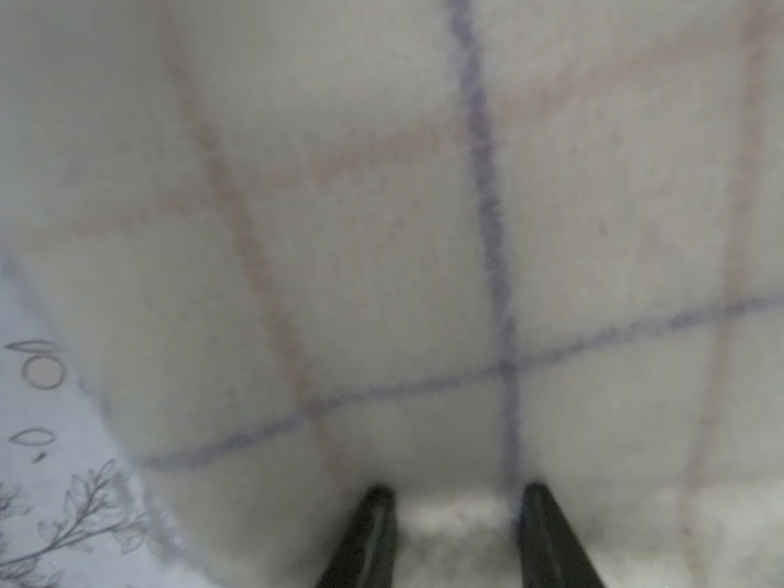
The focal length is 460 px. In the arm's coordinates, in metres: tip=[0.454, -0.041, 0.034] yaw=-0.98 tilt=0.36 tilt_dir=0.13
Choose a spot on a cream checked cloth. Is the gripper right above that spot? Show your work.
Cream checked cloth: pixel (593, 163)
Spot straight below the gripper: (459, 512)
Gap right in the picture ≈ 0.016 m
Gap up in the picture ≈ 0.065 m
Picture right, in the arm's axes = (cos(yaw), sin(yaw)) = (cos(-0.98), sin(-0.98)) = (0.557, -0.830)
Picture up, in the arm's axes = (-sin(yaw), cos(yaw)) = (0.830, 0.557)
Move = gap right × picture right + gap up × picture up = 0.016 × (0.557, -0.830) + 0.065 × (0.830, 0.557) = (0.063, 0.023) m
Target = tip + move = (0.454, -0.041) + (0.063, 0.023) = (0.517, -0.018) m
Distance to move = √(0.063² + 0.023²) = 0.067 m
Lined up (within 0.02 m)? 0.067 ≥ 0.02, so no
